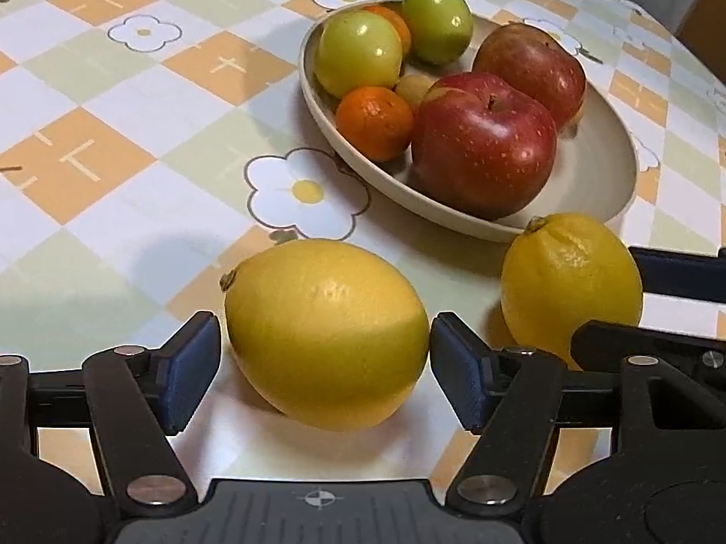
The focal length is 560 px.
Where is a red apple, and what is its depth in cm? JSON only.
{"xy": [484, 141], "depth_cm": 21.2}
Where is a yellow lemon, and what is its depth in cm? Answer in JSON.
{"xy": [325, 327], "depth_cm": 14.0}
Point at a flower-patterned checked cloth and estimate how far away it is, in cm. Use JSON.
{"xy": [34, 150], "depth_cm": 23.1}
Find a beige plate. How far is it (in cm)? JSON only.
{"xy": [592, 177], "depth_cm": 29.3}
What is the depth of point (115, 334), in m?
0.182
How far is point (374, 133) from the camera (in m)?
0.249
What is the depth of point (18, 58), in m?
0.273
